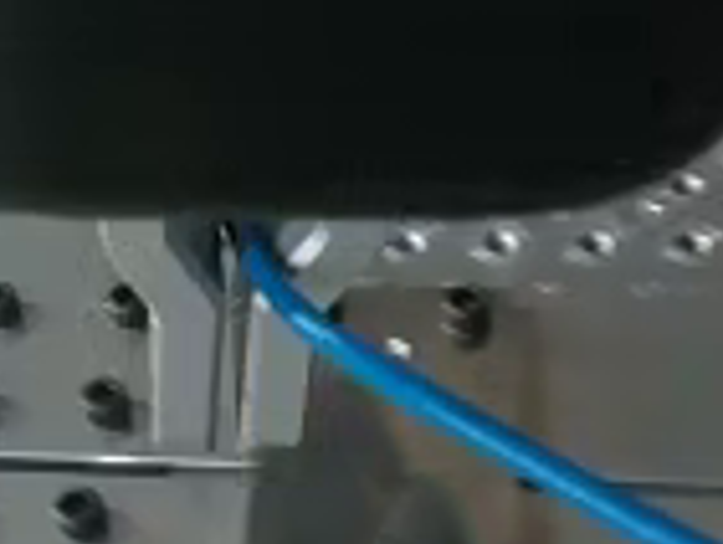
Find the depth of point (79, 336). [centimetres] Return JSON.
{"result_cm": 33.5}
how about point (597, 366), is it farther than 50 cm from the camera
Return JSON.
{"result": false}
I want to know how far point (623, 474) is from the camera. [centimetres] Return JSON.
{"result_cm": 30.2}
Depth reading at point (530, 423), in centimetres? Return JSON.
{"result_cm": 31.2}
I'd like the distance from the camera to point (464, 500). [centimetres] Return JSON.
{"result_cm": 29.2}
